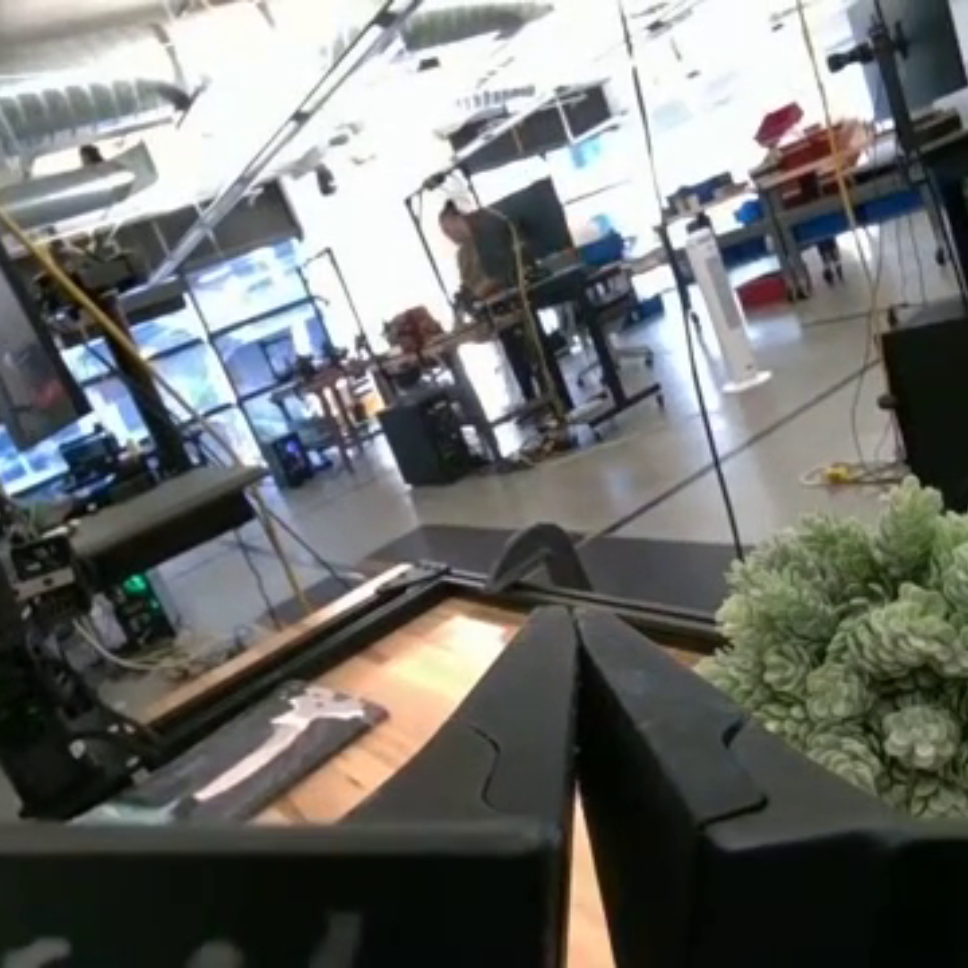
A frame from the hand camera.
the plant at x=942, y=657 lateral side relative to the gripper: right
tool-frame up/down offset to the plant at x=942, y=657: 8.4 centimetres down
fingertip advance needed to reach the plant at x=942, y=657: 13.4 centimetres
